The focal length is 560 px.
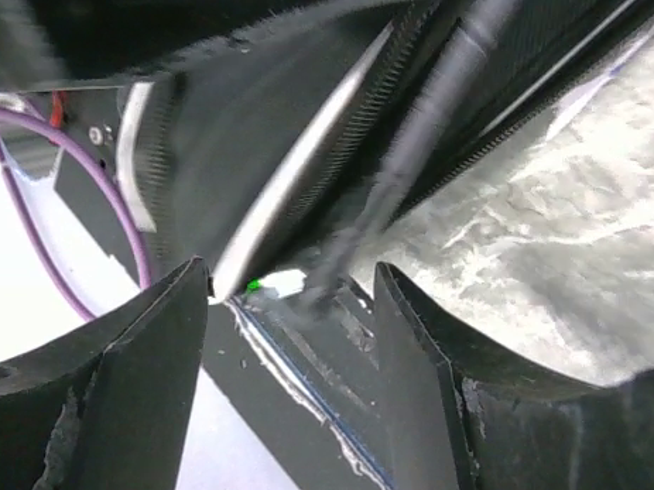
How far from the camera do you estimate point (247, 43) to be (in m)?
0.086

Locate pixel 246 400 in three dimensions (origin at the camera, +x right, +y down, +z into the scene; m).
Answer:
(-0.044, 0.084, 0.308)

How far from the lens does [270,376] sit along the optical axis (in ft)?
0.953

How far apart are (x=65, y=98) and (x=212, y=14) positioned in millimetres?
269

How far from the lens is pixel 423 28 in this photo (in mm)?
116

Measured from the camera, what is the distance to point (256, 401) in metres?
0.304

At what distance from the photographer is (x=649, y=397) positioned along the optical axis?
0.114 ft

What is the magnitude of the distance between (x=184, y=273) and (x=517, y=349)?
13.8 centimetres

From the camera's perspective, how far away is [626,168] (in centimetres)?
17.5

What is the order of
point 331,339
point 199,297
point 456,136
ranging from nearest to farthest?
point 199,297
point 456,136
point 331,339

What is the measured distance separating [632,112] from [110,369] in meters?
0.164

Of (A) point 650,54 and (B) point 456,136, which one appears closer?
(A) point 650,54

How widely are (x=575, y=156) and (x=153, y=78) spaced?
0.146 m

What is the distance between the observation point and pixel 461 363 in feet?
0.270

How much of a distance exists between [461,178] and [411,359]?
0.410ft

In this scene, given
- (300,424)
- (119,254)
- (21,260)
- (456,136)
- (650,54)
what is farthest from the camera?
(21,260)

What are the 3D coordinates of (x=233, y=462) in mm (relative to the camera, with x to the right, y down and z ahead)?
(-55, 127, 332)

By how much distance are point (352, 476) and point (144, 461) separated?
20.2 cm

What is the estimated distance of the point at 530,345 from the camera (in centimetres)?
21.2

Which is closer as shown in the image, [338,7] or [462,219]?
[338,7]

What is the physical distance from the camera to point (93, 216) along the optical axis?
0.340m

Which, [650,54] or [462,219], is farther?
[462,219]

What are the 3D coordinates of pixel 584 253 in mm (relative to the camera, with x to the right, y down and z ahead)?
(87, 3, 191)
